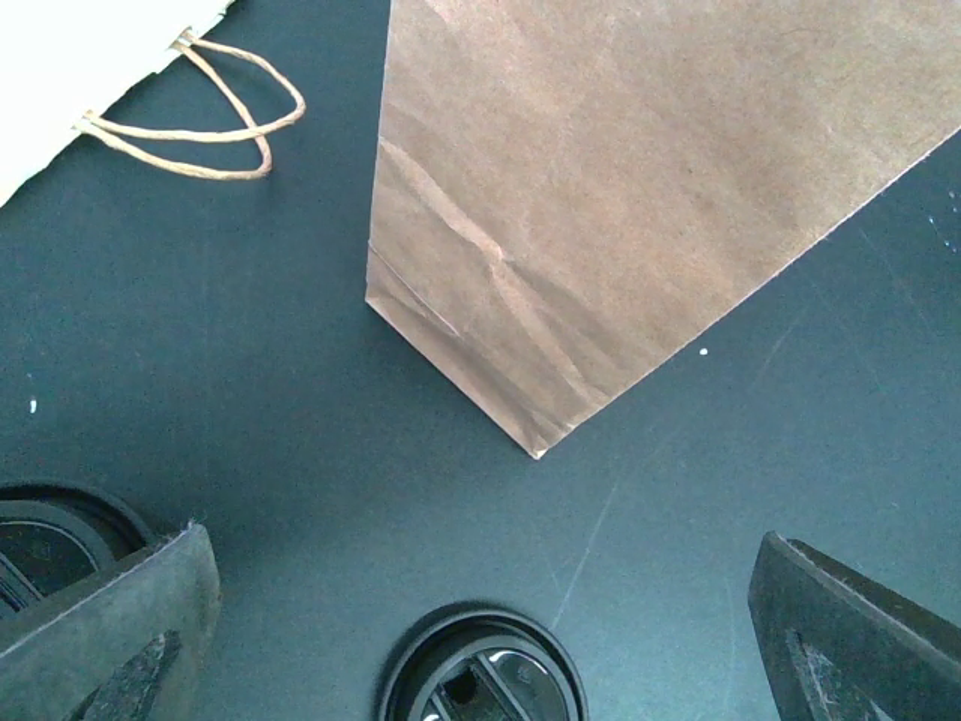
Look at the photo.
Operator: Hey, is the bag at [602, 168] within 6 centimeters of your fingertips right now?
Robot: nope
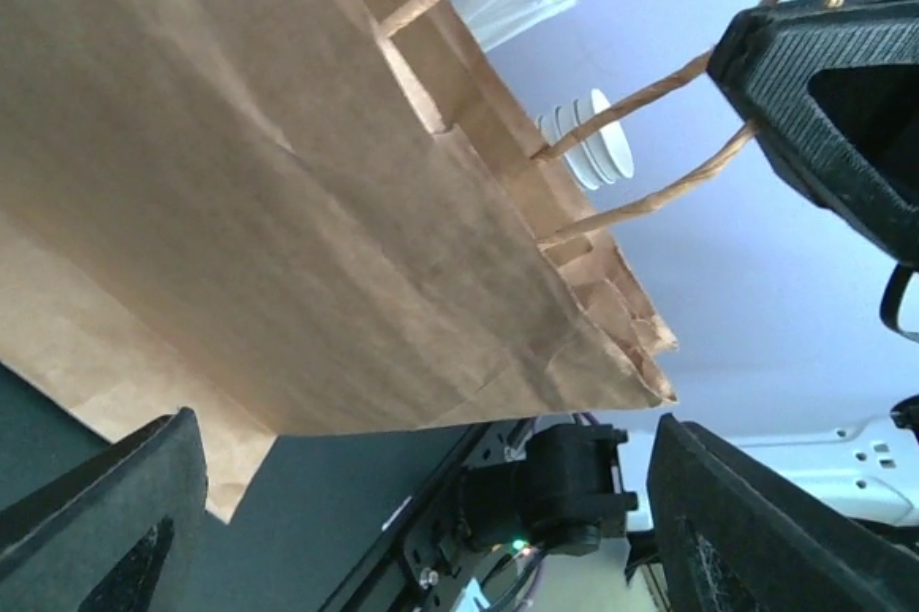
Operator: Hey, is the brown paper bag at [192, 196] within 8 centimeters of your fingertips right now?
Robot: nope
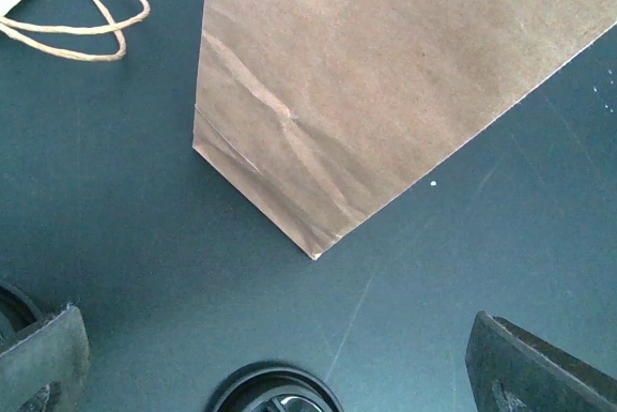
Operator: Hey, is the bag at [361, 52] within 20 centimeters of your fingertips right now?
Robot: yep
